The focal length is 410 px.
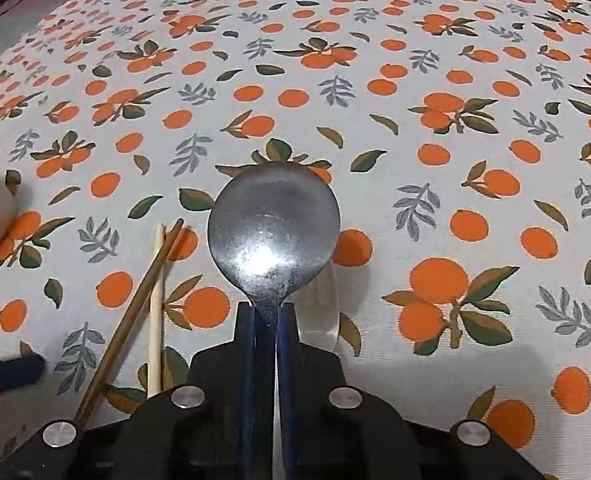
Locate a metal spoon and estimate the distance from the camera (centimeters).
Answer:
(273, 226), 12.6 centimeters

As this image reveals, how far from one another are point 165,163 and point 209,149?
1.15 inches

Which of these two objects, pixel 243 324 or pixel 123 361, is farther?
pixel 123 361

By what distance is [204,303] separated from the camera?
186 millimetres

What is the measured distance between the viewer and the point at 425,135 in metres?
0.237

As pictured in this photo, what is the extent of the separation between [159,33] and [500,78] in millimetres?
328

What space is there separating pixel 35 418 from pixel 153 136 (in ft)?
0.640

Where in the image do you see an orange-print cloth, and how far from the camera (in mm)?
[502, 165], 217 mm

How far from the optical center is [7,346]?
17.8 cm

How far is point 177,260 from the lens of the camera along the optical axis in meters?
0.202

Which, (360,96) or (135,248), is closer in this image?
(135,248)

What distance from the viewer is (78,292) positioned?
195 millimetres

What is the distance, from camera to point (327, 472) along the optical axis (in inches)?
2.73

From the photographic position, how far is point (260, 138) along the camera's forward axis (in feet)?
0.823

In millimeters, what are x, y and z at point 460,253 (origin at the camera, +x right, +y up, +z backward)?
(79, -7, -187)

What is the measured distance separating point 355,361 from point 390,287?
3.8 centimetres

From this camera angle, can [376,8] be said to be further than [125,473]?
Yes

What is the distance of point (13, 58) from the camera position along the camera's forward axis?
0.430 meters

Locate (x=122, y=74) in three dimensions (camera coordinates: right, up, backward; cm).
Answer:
(-15.6, 15.0, -33.1)
